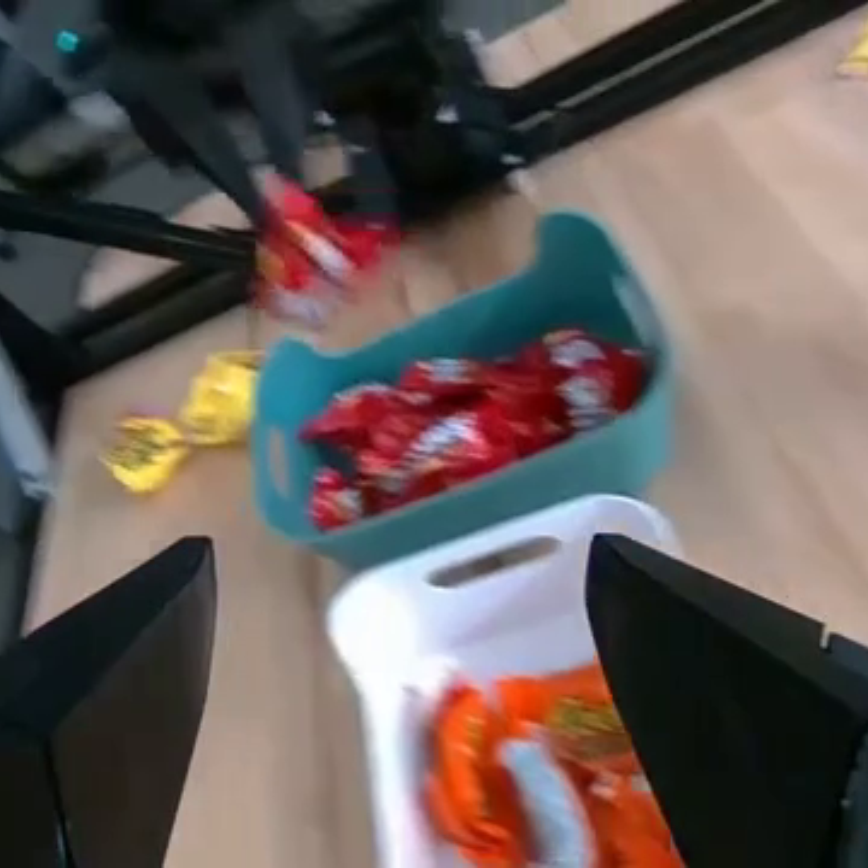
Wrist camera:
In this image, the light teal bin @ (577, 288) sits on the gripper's right.
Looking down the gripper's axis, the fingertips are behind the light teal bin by 33.0 centimetres.
